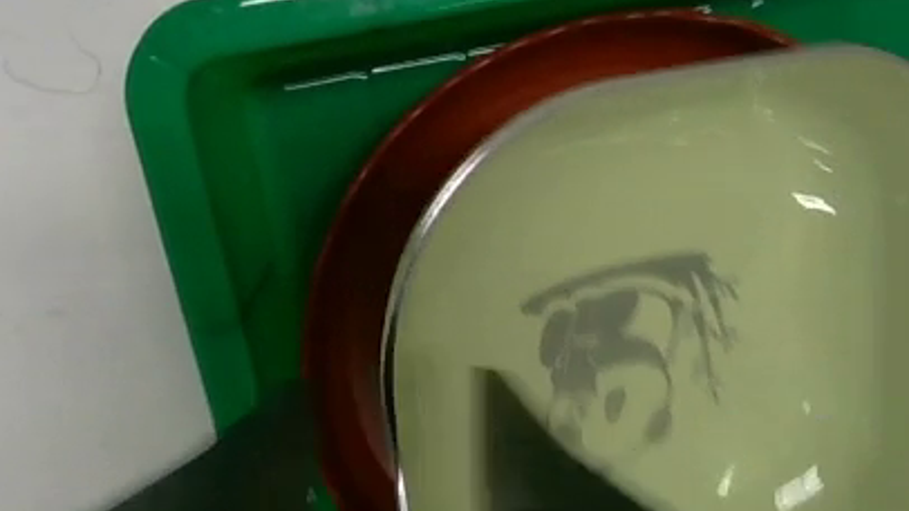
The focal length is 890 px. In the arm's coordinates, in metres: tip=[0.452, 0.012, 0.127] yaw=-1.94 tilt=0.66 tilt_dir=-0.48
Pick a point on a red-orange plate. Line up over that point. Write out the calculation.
Red-orange plate: pixel (350, 339)
Spot straight below the gripper: (386, 337)
Error right in the picture ≈ -0.008 m
Error up in the picture ≈ -0.008 m
Picture right, in the arm's axes = (cos(yaw), sin(yaw)) = (cos(-1.94), sin(-1.94)) = (-0.361, -0.933)
Picture up, in the arm's axes = (-sin(yaw), cos(yaw)) = (0.933, -0.361)
Move = error right × picture right + error up × picture up = -0.008 × (-0.361, -0.933) + (-0.008) × (0.933, -0.361) = (-0.005, 0.010) m
Goal = tip + move = (0.452, 0.012) + (-0.005, 0.010) = (0.447, 0.022) m
Distance to move = √((-0.005)² + 0.010²) = 0.011 m
Lined up already (within 0.02 m)? 0.011 < 0.02, so yes
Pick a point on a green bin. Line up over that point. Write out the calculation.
Green bin: pixel (209, 115)
Spot straight below the gripper: (386, 337)
Error right in the picture ≈ -0.035 m
Error up in the picture ≈ 0.044 m
Picture right, in the arm's axes = (cos(yaw), sin(yaw)) = (cos(-1.94), sin(-1.94)) = (-0.361, -0.933)
Picture up, in the arm's axes = (-sin(yaw), cos(yaw)) = (0.933, -0.361)
Move = error right × picture right + error up × picture up = -0.035 × (-0.361, -0.933) + 0.044 × (0.933, -0.361) = (0.054, 0.017) m
Goal = tip + move = (0.452, 0.012) + (0.054, 0.017) = (0.506, 0.029) m
Distance to move = √(0.054² + 0.017²) = 0.057 m
Lined up already (within 0.02 m)? 0.057 ≥ 0.02, so no
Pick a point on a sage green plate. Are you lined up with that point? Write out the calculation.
Sage green plate: pixel (690, 386)
Spot straight below the gripper: (386, 337)
Error right in the picture ≈ 0.075 m
Error up in the picture ≈ -0.022 m
Picture right, in the arm's axes = (cos(yaw), sin(yaw)) = (cos(-1.94), sin(-1.94)) = (-0.361, -0.933)
Picture up, in the arm's axes = (-sin(yaw), cos(yaw)) = (0.933, -0.361)
Move = error right × picture right + error up × picture up = 0.075 × (-0.361, -0.933) + (-0.022) × (0.933, -0.361) = (-0.048, -0.062) m
Goal = tip + move = (0.452, 0.012) + (-0.048, -0.062) = (0.404, -0.050) m
Distance to move = √((-0.048)² + (-0.062)²) = 0.078 m
Lined up (within 0.02 m)? 0.078 ≥ 0.02, so no
